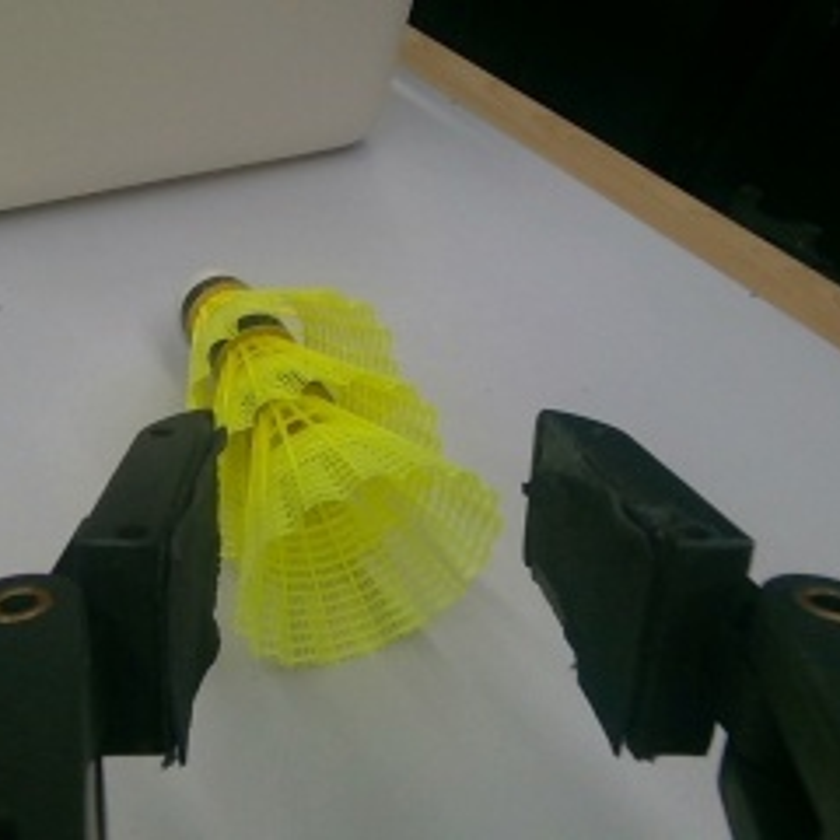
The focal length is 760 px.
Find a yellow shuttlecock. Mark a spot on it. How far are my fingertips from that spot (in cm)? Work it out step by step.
Where the fingertips would meet: at (370, 464), depth ≈ 11.2 cm
Yellow shuttlecock: at (358, 523), depth ≈ 20.2 cm
Ahead = object depth - fingertip depth = 20.2 - 11.2 = 9.0 cm
Right of the fingertips ≈ 0.4 cm
Down from the fingertips ≈ 2.1 cm
Total distance = √(ahead² + right² + down²) = √(9.0² + 0.4² + 2.1²) = 9.3 cm
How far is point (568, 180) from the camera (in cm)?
39.2
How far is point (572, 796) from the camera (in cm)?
17.5
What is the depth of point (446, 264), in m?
0.322
